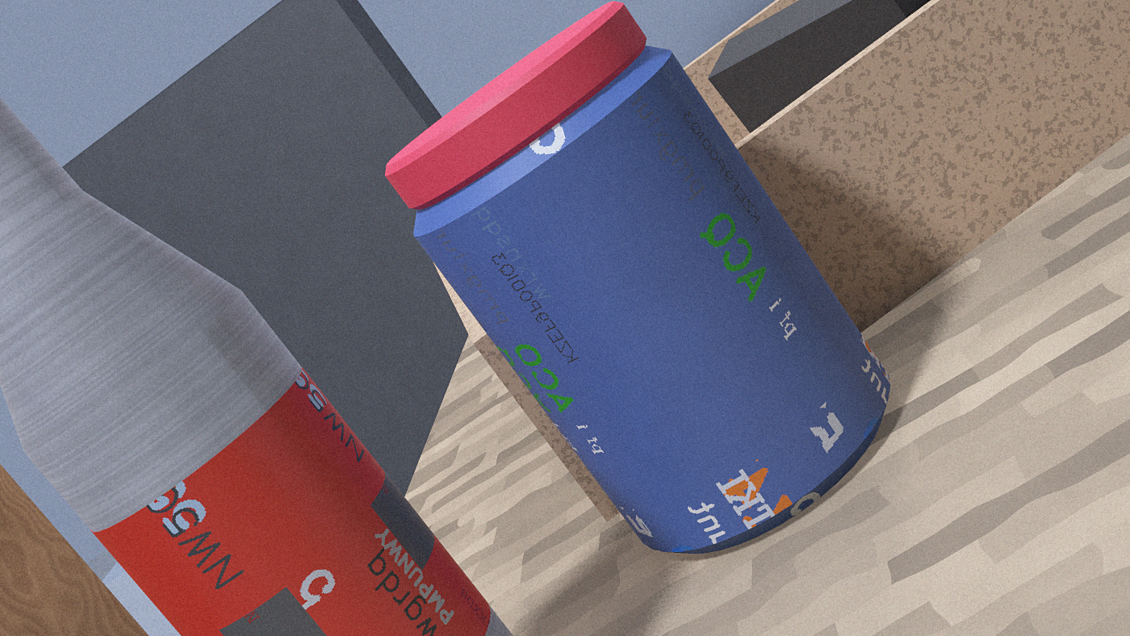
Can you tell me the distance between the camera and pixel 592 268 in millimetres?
345

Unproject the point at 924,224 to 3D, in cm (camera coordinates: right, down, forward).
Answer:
(11.9, -3.1, 44.9)

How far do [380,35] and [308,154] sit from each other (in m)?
0.280

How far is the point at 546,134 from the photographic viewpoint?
0.341 metres

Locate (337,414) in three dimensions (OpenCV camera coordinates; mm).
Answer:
(-54, 23, 322)

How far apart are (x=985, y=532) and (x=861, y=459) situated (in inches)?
2.76

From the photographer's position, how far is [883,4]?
50.2cm

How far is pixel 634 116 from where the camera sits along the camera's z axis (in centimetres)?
34.3

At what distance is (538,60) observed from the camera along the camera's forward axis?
0.352 meters

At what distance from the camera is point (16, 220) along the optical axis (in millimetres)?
289

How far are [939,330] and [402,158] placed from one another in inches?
6.82

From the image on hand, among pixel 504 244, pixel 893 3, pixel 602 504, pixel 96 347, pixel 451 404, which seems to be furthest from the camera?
pixel 451 404

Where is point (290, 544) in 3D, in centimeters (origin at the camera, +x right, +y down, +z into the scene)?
(-6.0, 4.9, 29.5)

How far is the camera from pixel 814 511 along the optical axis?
0.364 m

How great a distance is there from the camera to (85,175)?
2648mm

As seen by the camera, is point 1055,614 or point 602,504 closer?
point 1055,614

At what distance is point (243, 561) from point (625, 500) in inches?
4.89

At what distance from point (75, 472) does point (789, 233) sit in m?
0.196

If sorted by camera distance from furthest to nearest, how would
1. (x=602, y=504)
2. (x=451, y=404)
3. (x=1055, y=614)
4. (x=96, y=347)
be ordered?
1. (x=451, y=404)
2. (x=602, y=504)
3. (x=96, y=347)
4. (x=1055, y=614)

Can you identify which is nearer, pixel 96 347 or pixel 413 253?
pixel 96 347

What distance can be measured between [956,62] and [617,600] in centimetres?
20.6

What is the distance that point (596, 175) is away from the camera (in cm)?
34.0
